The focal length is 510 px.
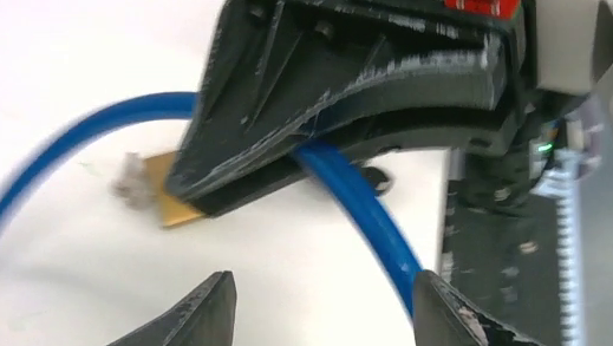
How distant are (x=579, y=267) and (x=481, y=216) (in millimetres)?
101

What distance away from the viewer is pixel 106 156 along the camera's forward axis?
0.450m

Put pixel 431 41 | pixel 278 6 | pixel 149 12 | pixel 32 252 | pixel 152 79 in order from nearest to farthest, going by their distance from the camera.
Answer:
pixel 431 41
pixel 278 6
pixel 32 252
pixel 152 79
pixel 149 12

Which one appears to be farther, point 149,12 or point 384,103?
point 149,12

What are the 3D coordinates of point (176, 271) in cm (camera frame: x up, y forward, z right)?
(-7.8, 40.4, -10.3)

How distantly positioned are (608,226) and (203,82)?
44.4 cm

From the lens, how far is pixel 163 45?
1.714 ft

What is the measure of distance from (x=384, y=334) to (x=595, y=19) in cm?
31.0

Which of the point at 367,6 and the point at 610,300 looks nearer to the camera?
the point at 367,6

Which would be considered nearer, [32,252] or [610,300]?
[32,252]

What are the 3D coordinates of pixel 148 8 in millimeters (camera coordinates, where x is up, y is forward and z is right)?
(167, 545, -161)

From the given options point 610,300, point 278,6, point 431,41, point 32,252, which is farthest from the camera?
point 610,300

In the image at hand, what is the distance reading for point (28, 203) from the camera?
16.51 inches

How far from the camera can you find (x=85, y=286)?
38.9cm

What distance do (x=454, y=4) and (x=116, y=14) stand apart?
468 mm

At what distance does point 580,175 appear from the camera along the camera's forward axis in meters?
0.503

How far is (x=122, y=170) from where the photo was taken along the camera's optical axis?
0.445 metres

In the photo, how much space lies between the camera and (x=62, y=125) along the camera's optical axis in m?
0.455

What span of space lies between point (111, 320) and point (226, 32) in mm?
274

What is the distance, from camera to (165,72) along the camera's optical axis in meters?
0.505

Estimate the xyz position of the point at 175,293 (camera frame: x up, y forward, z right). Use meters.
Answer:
(-0.094, 0.395, -0.102)

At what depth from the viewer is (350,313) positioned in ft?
1.322

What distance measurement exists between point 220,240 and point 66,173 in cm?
14.2
